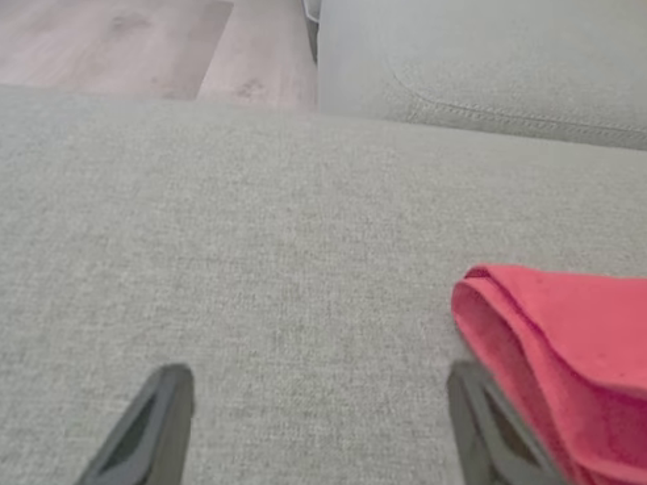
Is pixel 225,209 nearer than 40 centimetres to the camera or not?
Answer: Yes.
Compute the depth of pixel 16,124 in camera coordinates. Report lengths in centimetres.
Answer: Depth: 32.2 centimetres.
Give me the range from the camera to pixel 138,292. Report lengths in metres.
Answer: Its depth is about 0.205 metres.
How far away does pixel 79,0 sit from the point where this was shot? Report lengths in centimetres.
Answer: Looks like 204.1 centimetres.
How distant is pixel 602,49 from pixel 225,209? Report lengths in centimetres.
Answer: That's roughly 56.3 centimetres.
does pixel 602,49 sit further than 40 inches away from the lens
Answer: No.
